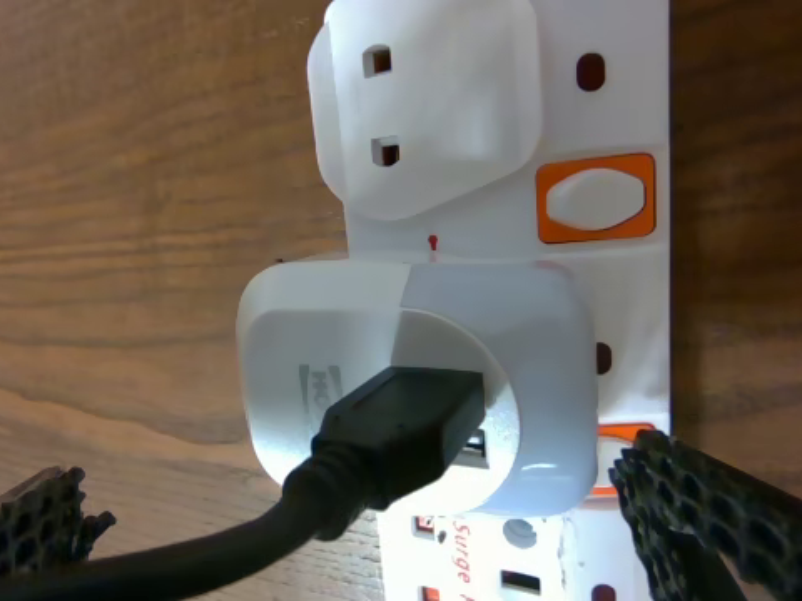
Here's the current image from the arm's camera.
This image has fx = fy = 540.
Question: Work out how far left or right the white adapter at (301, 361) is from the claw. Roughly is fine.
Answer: 5 mm left

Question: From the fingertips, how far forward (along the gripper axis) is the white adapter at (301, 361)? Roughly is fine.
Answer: Approximately 16 mm

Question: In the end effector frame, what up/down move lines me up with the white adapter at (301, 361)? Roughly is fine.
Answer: 18 mm up

